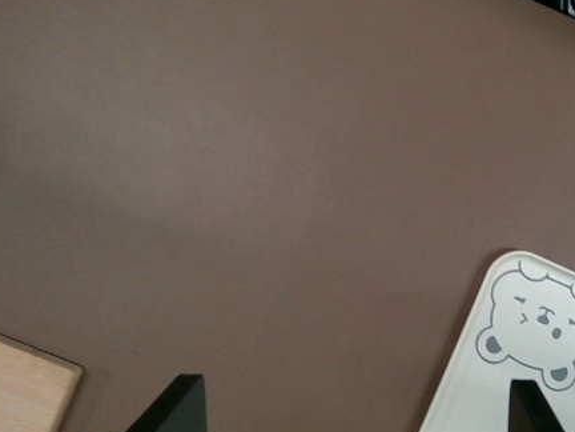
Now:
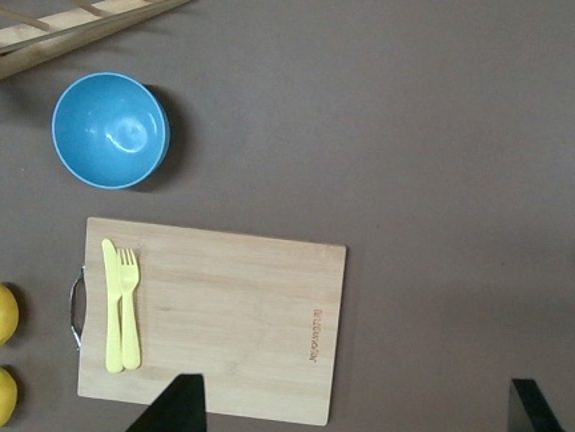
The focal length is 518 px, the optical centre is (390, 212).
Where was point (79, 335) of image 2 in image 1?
out of view
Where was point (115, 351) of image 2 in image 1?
out of view
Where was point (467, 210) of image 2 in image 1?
[261, 362]
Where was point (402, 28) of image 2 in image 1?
[242, 105]
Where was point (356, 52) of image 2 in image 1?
[173, 118]
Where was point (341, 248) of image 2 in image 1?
[68, 371]
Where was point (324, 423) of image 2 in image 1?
out of view
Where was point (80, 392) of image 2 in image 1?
out of view
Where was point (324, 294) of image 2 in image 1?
[22, 430]
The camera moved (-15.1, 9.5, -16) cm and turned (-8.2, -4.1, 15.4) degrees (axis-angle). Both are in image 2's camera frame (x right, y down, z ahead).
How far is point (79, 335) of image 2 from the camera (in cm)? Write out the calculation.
Match in image 1: out of view, so can't triangulate
Estimated depth ~ 67.1 cm
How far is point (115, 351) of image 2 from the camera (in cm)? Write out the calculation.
Match in image 1: out of view, so can't triangulate
Estimated depth ~ 65.9 cm
